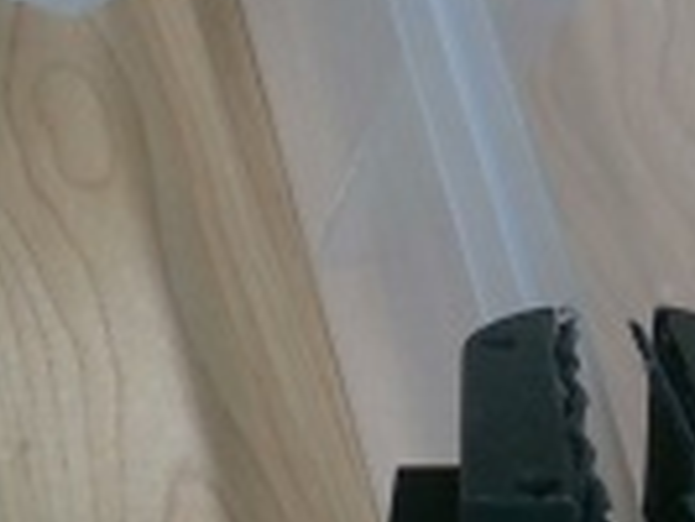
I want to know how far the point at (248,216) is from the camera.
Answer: The point at (248,216) sits about 21.6 centimeters away.
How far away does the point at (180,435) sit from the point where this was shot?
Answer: About 20.0 centimeters from the camera.
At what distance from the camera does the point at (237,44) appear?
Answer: It's 22.8 centimeters away.
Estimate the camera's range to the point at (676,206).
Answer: The point at (676,206) sits about 23.4 centimeters away.
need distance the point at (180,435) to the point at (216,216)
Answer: About 4.1 centimeters, straight-line.
